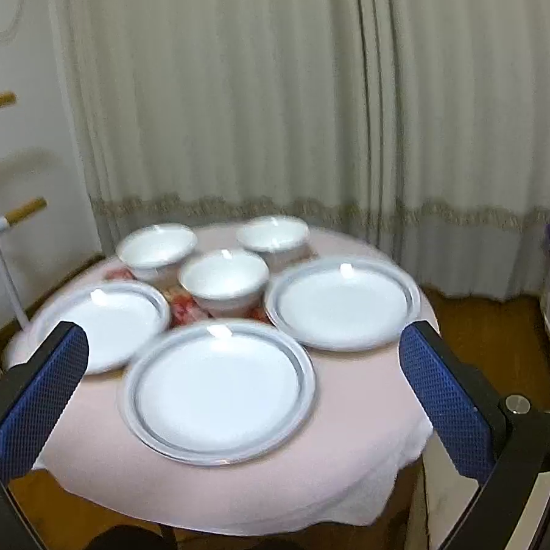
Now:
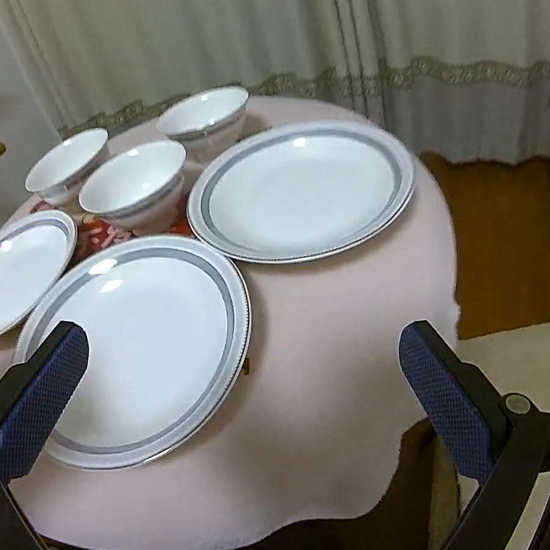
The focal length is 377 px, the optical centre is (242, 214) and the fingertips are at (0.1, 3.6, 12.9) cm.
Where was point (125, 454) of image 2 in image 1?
[212, 456]
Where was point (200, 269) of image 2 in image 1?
[277, 348]
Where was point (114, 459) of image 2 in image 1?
[208, 459]
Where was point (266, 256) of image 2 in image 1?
[318, 344]
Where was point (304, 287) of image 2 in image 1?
[344, 368]
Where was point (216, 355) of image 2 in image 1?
[284, 407]
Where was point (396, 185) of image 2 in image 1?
[408, 310]
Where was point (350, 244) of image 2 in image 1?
[376, 344]
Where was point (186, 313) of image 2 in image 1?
[263, 376]
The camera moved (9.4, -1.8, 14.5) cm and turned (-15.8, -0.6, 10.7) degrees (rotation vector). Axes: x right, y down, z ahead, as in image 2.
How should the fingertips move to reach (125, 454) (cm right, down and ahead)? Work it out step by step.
Same point in image 1: (212, 456)
Lens distortion: too large to triangulate
Depth ≈ 19.4 cm
Right of the camera ≈ -7.4 cm
Down from the camera ≈ 15.1 cm
From the fingertips = (right, down, depth) - fingertips = (-7.4, 15.1, 19.4) - (0.1, 3.6, 12.9) = (-7.5, 11.5, 6.5) cm
Between the fingers? no
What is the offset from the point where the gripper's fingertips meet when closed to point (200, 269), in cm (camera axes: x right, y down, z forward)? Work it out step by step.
Same point in image 1: (277, 348)
Lens distortion: small
Corrected for the turn = (277, 348) rotated by (15.8, 0.6, -10.7) degrees = (293, 231)
Disparity in x = 293 - 200 = 93 px
Pixels from centre = 293 - 242 = 51 px
Depth = (focal length * move right - pixels from centre * move ahead) / disparity = (377 * 9.4 - 51 * 14.5) / 93 = (3543.8 - 739.5) / 93 = 2804.3 / 93 = 30.2 cm
Right of the camera = (x - centre x) * depth / focal length = (200 - 242) * 30.2 / 377 = -3.4 cm
Down from the camera = (y - centre y) * depth / focal length = (269 - 214) * 30.2 / 377 = 4.4 cm
From the fingertips = (right, down, depth) - fingertips = (-3.4, 4.4, 30.2) - (0.1, 3.6, 12.9) = (-3.5, 0.8, 17.3) cm
Between the fingers? no
